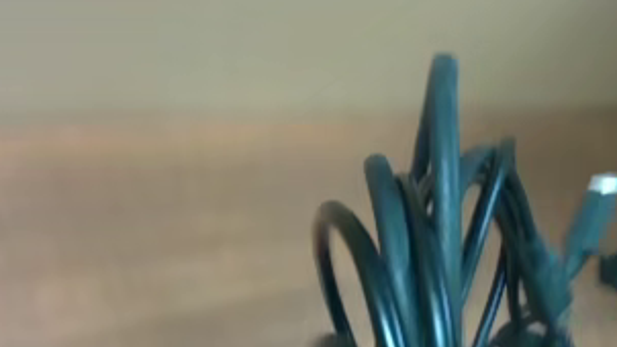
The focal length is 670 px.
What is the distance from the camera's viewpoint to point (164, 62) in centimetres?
52.5

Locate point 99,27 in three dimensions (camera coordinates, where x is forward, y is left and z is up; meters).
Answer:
(0.484, 0.137, 0.097)

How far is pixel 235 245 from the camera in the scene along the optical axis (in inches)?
20.40

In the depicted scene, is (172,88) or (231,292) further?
(172,88)

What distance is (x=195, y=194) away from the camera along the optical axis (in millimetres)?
544

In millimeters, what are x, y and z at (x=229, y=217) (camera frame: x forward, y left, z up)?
(537, 59, -35)

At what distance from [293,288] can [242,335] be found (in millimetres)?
60

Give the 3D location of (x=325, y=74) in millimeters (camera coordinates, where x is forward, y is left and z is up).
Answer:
(600, -18, 87)

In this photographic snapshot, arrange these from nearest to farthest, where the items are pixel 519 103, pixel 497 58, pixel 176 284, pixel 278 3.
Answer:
pixel 176 284 < pixel 278 3 < pixel 497 58 < pixel 519 103

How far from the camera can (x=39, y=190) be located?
0.504 metres

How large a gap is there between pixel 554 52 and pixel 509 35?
3.33 inches

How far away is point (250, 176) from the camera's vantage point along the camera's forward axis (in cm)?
57.7

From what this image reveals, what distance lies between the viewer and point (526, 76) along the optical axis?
71.8cm

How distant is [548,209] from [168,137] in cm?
38.5

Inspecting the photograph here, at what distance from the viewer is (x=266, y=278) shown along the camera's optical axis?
0.503 m

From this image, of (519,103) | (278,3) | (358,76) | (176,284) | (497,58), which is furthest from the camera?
(519,103)

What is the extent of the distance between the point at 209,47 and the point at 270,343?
0.747 ft

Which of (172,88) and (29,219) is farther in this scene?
(172,88)

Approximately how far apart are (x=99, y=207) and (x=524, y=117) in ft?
1.658

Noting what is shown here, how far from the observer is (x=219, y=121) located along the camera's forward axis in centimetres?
59.3

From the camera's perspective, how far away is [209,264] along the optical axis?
1.635ft

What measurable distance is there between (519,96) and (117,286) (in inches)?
19.46

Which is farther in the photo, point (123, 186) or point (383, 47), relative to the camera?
point (383, 47)
